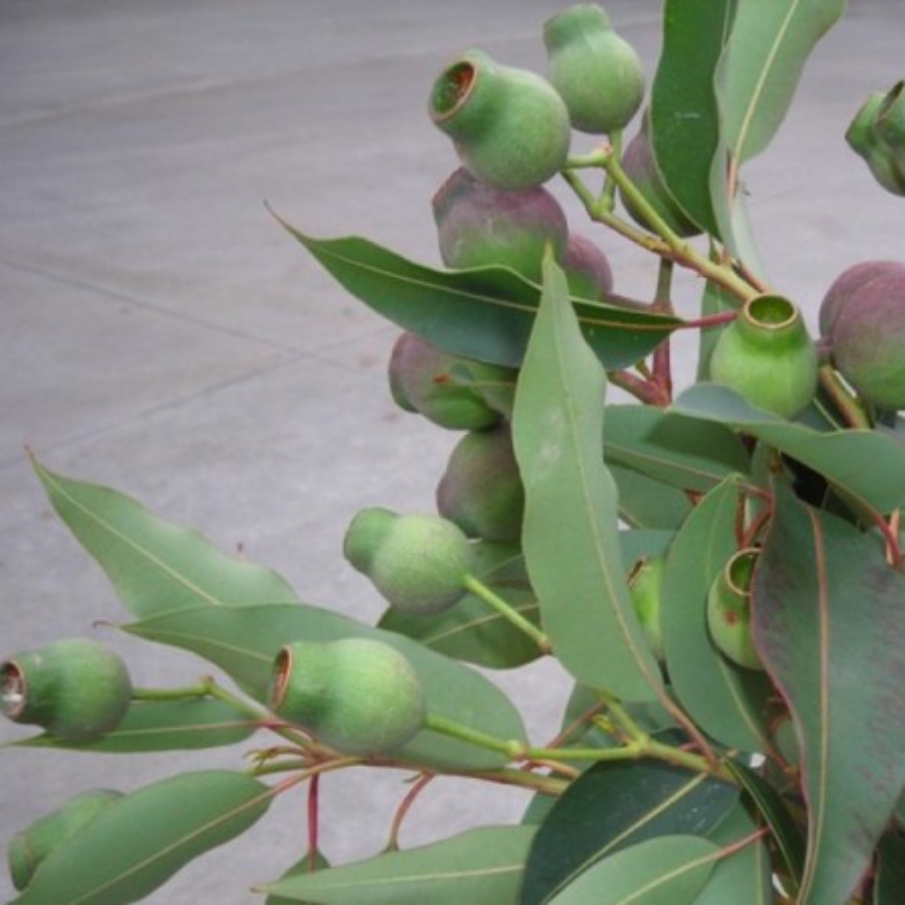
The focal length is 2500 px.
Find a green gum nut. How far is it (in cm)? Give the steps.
Position in the image: (348, 694)
Edges: (272, 672), (423, 714)
Apparent size = sqrt((423 - 272)**2 + (714 - 672)**2) = 157 px
True size ~ 3.4 cm
Depth = focal length * true size / apparent size = 2500 * 3.4 / 157 = 54.1 cm
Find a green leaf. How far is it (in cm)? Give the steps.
Position in the image: (574, 507)
Edges: (550, 262), (606, 688)
Apparent size = sqrt((606 - 550)**2 + (688 - 262)**2) = 430 px
True size ~ 9.6 cm
Depth = focal length * true size / apparent size = 2500 * 9.6 / 430 = 55.8 cm
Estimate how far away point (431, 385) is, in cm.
63.6
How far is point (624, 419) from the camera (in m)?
0.612
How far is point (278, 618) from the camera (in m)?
0.610
